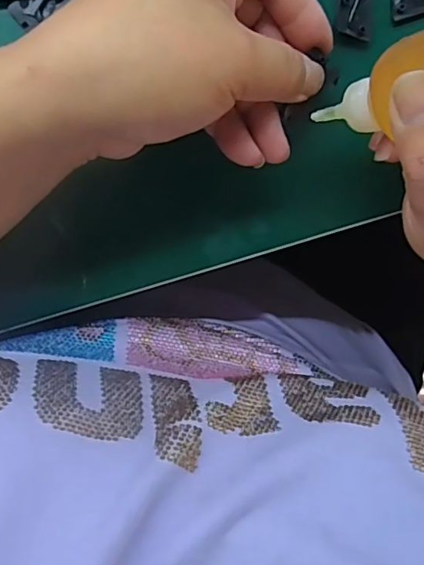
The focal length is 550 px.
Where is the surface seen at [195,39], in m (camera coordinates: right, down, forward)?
(-0.005, -0.079, 0.173)

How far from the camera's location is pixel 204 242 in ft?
0.875

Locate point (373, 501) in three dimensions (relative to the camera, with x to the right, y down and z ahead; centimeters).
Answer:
(5.4, 7.3, 18.9)

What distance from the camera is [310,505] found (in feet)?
0.608

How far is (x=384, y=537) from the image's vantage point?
181 millimetres

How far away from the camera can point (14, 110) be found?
17.2 cm

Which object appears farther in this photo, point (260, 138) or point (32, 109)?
point (260, 138)

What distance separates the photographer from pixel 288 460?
0.195m

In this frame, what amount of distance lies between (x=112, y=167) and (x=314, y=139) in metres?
0.096

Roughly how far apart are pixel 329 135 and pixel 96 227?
119 mm

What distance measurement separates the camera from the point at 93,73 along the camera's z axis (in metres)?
0.171

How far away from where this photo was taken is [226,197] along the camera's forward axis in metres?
0.260

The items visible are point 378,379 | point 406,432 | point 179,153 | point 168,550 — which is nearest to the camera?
point 168,550

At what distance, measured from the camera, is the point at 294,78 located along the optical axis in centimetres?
20.8

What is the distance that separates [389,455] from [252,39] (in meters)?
0.155

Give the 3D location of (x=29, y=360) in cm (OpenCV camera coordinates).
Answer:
(-7.2, 3.0, 22.0)

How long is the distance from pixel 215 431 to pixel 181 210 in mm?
108

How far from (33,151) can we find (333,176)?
0.448 feet

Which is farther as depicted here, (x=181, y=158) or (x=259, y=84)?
(x=181, y=158)

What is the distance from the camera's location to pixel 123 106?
180 mm

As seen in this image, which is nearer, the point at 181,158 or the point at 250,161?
the point at 250,161

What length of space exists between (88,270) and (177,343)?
0.056m

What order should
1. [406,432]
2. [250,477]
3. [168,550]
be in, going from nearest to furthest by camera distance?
[168,550]
[250,477]
[406,432]
